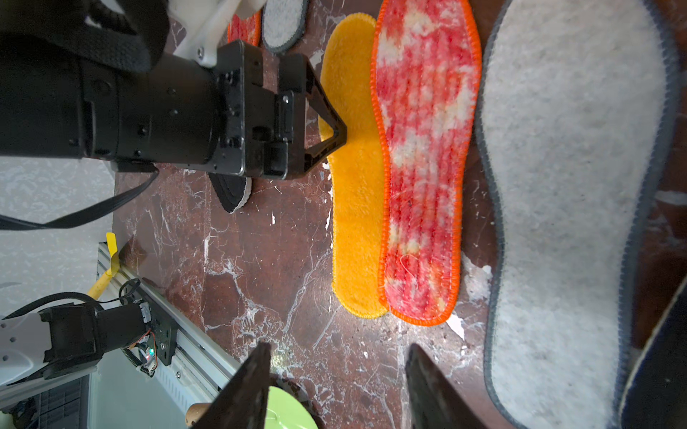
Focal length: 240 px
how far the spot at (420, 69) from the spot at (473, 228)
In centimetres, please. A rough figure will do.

about 11 cm

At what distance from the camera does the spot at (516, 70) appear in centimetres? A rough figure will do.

about 15 cm

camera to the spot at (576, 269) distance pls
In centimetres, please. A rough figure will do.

about 13 cm

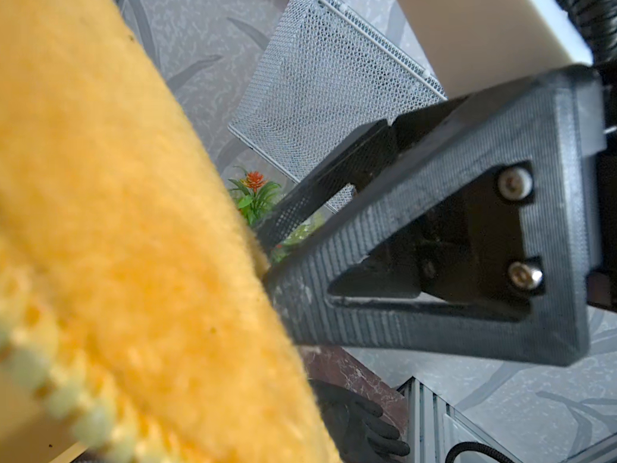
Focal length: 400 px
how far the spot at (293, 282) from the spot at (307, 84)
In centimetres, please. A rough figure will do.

about 50 cm

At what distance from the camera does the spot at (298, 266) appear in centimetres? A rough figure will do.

about 9 cm

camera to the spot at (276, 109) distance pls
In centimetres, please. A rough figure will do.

about 57 cm

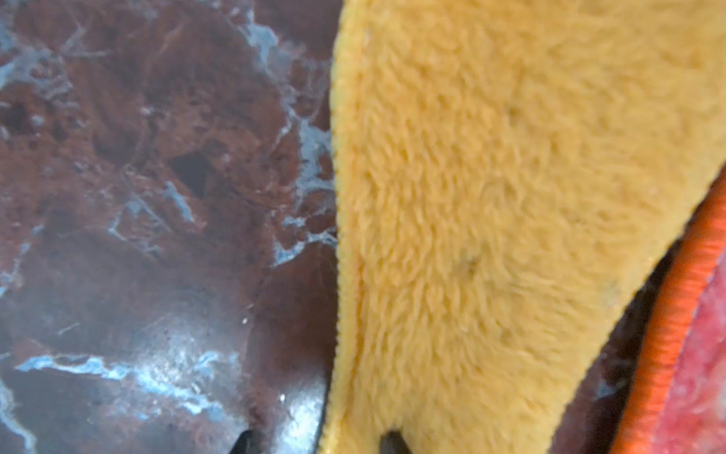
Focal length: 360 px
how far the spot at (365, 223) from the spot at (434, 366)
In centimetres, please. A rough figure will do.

about 4 cm

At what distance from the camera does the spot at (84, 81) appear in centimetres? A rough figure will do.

about 7 cm

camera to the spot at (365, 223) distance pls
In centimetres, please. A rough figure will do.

about 8 cm

